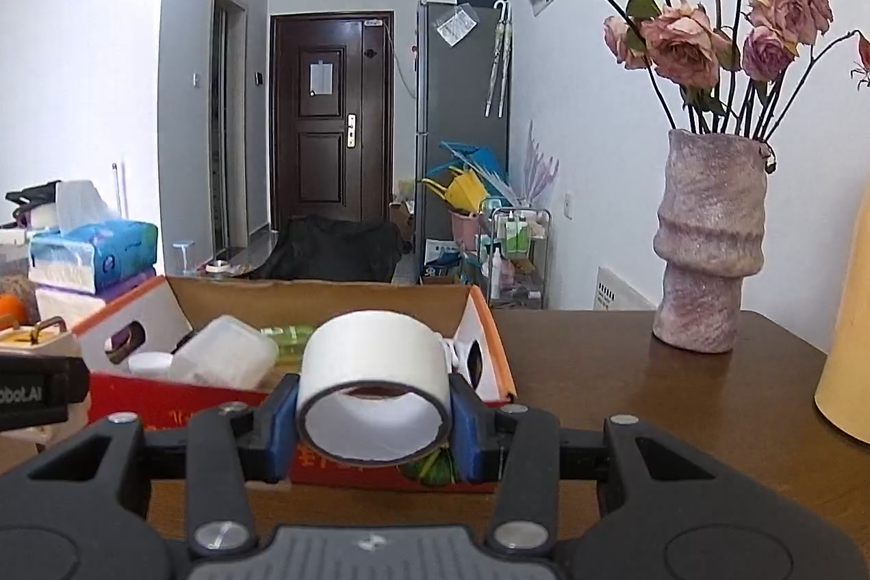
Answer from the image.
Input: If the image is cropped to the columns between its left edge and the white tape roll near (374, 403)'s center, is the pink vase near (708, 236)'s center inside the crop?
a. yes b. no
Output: b
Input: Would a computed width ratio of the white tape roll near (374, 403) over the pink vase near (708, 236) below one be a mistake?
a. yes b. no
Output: b
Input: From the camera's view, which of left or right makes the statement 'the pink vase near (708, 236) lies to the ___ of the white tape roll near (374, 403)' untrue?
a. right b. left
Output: b
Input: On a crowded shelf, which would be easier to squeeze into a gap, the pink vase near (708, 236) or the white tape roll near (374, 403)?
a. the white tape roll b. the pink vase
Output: a
